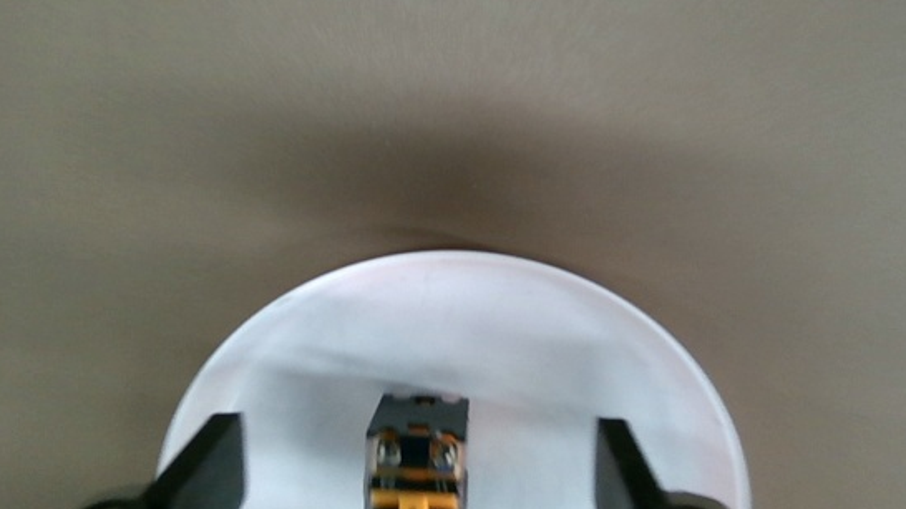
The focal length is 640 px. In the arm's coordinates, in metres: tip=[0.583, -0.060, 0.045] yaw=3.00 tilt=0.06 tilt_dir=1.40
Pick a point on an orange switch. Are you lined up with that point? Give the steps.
Orange switch: pixel (415, 491)
Going straight down, the gripper lands at: (432, 365)
Offset right in the picture ≈ -0.004 m
Offset up in the picture ≈ -0.021 m
Picture right, in the arm's axes = (cos(yaw), sin(yaw)) = (cos(3.00), sin(3.00)) = (-0.990, 0.141)
Picture up, in the arm's axes = (-sin(yaw), cos(yaw)) = (-0.141, -0.990)
Move = offset right × picture right + offset up × picture up = -0.004 × (-0.990, 0.141) + (-0.021) × (-0.141, -0.990) = (0.007, 0.020) m
New position = tip + move = (0.583, -0.060) + (0.007, 0.020) = (0.590, -0.040) m
Distance to move = √(0.007² + 0.020²) = 0.021 m
Lined up (within 0.02 m)? 0.021 ≥ 0.02, so no
